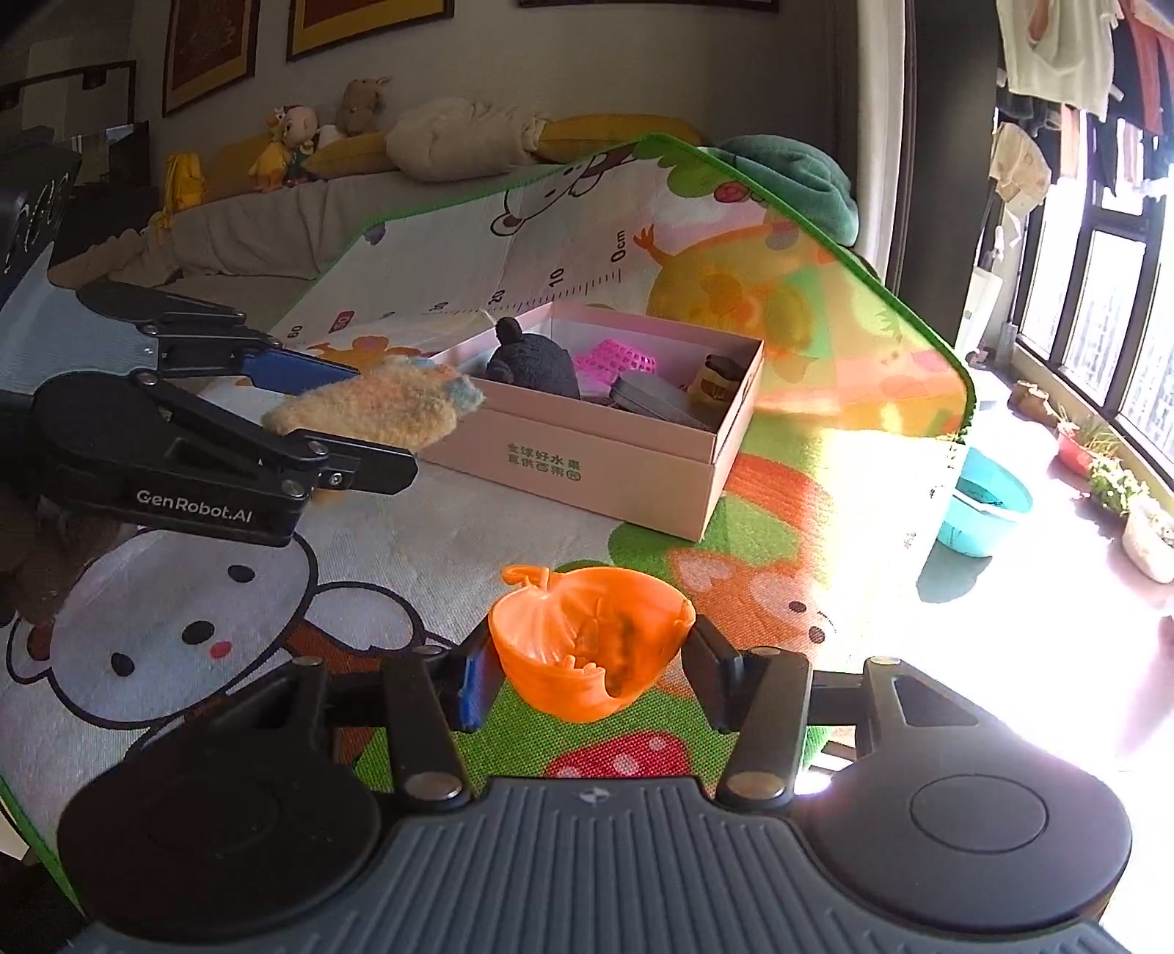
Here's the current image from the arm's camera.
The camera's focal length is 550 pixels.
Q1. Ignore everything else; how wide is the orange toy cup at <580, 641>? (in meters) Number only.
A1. 0.042

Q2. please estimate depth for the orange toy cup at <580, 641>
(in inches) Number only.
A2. 4.9

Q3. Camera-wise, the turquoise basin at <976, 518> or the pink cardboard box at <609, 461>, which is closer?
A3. pink cardboard box

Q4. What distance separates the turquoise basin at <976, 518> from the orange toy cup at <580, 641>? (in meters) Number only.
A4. 1.290

